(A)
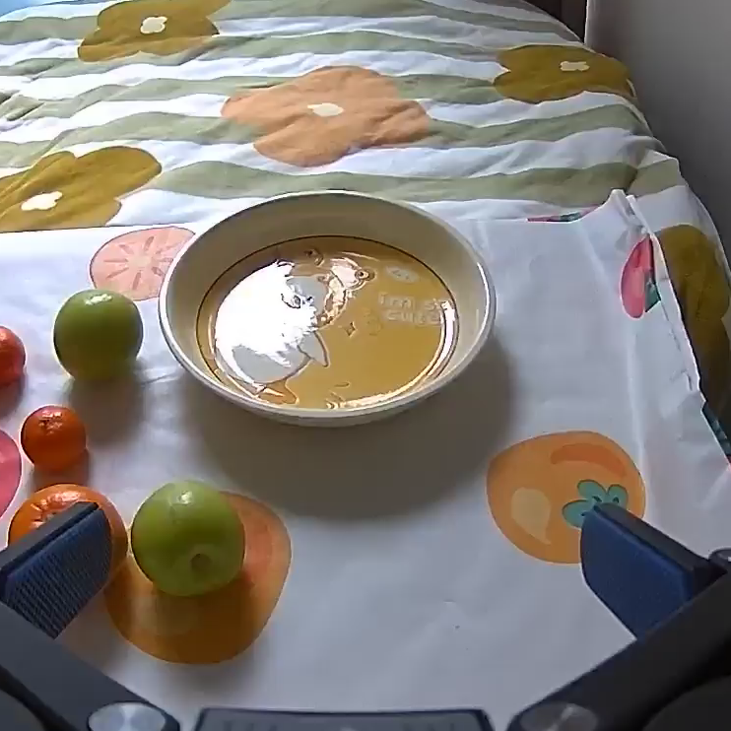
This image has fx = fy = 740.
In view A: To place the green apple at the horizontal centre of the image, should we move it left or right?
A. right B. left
A. right
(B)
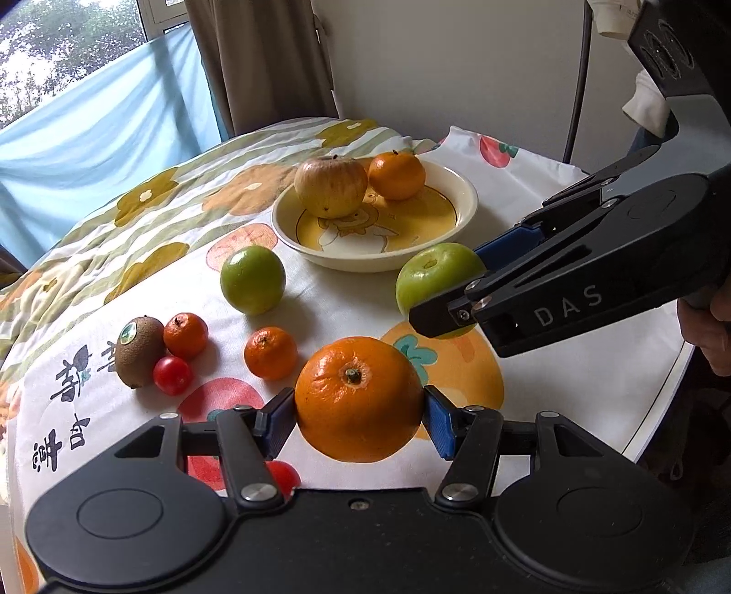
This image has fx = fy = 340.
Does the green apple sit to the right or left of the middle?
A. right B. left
B. left
